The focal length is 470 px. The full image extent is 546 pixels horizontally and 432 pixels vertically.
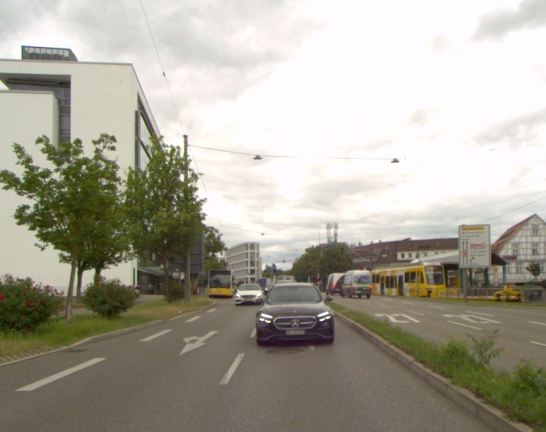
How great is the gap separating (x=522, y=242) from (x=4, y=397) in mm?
74555

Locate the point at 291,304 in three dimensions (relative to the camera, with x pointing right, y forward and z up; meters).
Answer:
(0.55, 13.43, -2.55)

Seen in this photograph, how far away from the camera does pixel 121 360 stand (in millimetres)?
10430

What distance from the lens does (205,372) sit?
877 cm

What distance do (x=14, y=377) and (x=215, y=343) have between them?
198 inches

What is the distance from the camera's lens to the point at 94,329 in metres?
15.2

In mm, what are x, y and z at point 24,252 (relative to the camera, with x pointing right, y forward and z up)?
(-24526, 48715, -3840)

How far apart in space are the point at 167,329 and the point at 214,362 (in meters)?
7.75

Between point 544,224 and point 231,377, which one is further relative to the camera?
point 544,224

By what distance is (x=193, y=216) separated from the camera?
27.3 meters

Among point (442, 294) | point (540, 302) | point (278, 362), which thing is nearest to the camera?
point (278, 362)

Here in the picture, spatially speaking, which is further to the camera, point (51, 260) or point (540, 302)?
point (51, 260)

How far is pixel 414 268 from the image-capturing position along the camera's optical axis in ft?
155

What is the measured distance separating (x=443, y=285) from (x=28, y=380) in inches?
1638

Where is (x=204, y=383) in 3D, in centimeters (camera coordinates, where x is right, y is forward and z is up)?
(-113, 774, -281)

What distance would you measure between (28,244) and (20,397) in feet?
152

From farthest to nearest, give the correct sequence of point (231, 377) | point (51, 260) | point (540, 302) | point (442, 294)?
point (51, 260) → point (442, 294) → point (540, 302) → point (231, 377)

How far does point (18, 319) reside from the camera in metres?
13.0

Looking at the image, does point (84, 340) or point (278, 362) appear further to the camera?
point (84, 340)

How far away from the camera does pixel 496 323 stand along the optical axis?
16442mm

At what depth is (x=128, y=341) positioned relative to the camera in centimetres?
1375

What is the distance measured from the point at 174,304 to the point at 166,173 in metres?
7.70

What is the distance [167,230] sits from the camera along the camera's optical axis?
25623mm
